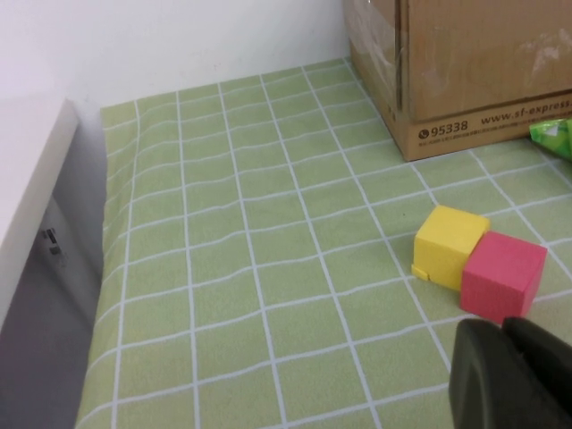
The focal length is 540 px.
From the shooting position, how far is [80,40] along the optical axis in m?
0.58

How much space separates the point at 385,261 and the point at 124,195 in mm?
256

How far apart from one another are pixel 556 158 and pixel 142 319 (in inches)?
13.45

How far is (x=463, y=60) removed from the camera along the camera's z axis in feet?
1.30

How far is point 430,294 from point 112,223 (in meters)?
0.29

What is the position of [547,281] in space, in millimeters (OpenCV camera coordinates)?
(167, 37, 343)

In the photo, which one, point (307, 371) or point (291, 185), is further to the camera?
point (291, 185)

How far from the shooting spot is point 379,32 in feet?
1.41

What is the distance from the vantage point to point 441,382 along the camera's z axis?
30.2 centimetres

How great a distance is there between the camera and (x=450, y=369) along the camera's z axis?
30.8 centimetres

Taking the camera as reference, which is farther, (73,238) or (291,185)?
(73,238)

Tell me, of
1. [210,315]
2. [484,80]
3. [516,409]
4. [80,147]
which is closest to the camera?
[516,409]

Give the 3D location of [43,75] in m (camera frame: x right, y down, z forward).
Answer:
(-0.264, -0.162, 0.598)

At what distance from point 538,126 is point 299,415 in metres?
0.29

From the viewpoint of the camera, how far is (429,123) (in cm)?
43.4

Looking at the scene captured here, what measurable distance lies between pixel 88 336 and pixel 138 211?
1.546ft

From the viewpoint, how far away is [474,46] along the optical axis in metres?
0.39

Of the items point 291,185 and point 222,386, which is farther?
point 291,185

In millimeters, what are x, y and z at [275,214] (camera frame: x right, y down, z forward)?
(-6, -6, 435)

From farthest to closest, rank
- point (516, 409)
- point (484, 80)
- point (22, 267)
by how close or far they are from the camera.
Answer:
point (22, 267)
point (484, 80)
point (516, 409)

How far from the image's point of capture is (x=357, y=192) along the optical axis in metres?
0.44

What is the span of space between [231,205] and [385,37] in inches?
7.09

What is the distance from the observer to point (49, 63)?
1.933 ft
